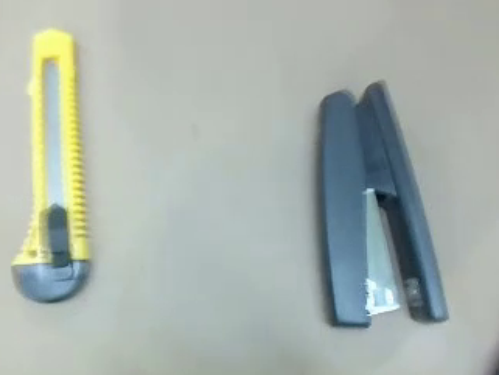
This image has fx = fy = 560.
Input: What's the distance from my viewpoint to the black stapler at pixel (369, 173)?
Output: 258mm
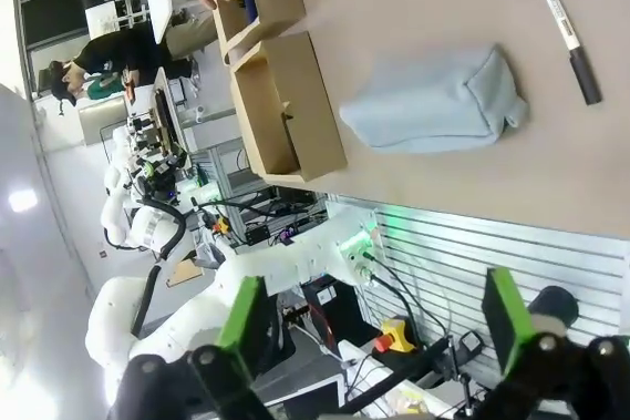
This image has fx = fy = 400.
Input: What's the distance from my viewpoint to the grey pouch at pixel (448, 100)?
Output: 349mm
